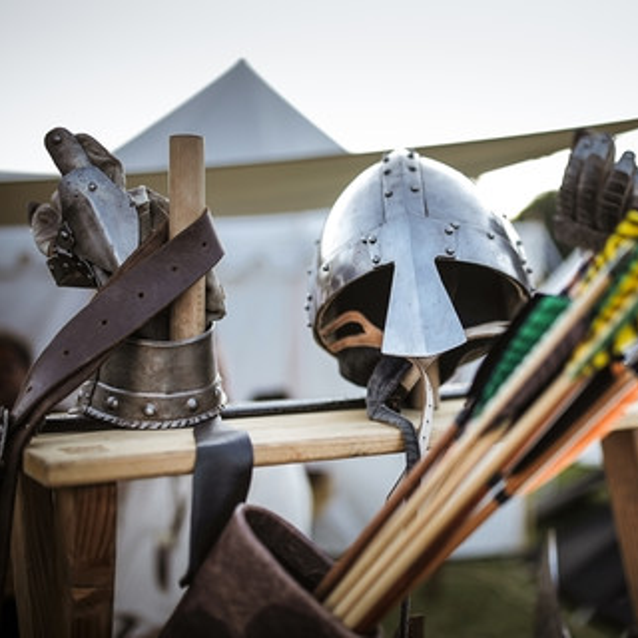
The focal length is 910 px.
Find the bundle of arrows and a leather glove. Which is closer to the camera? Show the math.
Bundle of arrows: pixel (527, 411), depth ≈ 67.7 cm
Leather glove: pixel (98, 218), depth ≈ 87.5 cm
Depths: 67.7 < 87.5
Answer: bundle of arrows
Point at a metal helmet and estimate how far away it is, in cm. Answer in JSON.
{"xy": [413, 270], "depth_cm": 100.4}
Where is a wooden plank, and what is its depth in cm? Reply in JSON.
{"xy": [294, 441], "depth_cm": 88.2}
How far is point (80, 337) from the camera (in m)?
0.848
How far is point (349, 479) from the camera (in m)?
2.601
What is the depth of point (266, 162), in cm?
174.1
